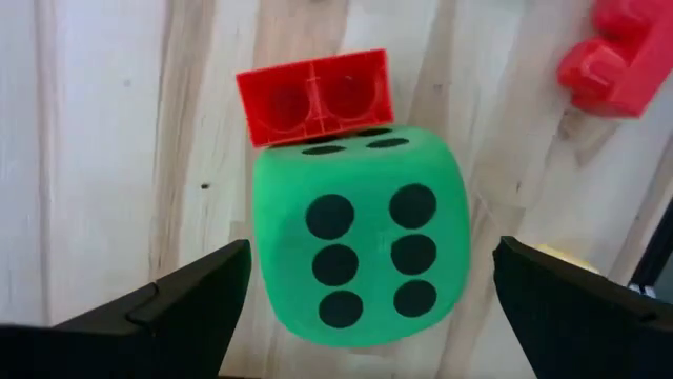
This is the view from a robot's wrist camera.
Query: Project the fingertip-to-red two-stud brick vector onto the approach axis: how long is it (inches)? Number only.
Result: 2.0
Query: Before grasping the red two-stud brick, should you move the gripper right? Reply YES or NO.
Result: NO
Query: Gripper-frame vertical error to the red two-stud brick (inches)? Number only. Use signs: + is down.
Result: -1.8
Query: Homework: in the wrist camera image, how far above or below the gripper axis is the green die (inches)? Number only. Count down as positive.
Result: -0.1
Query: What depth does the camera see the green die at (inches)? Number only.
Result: 4.3
